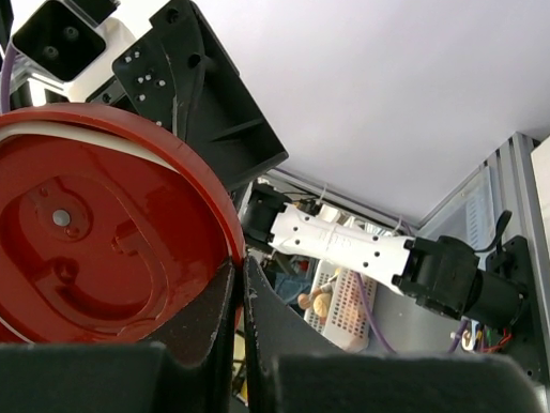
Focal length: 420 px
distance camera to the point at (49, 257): 15.2 centimetres.
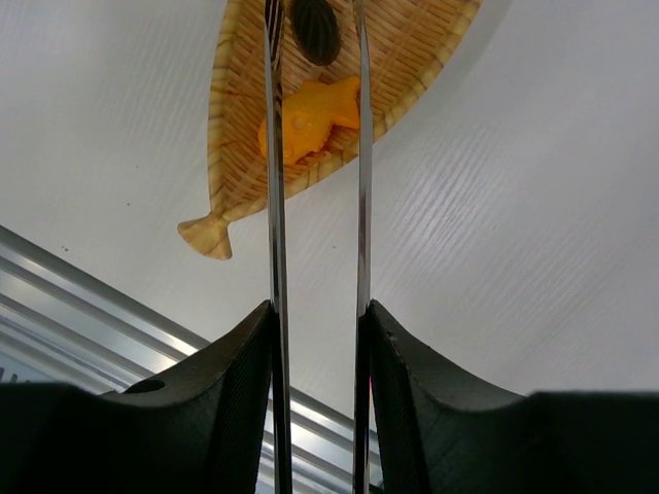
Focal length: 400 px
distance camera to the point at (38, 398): 3.3 centimetres.
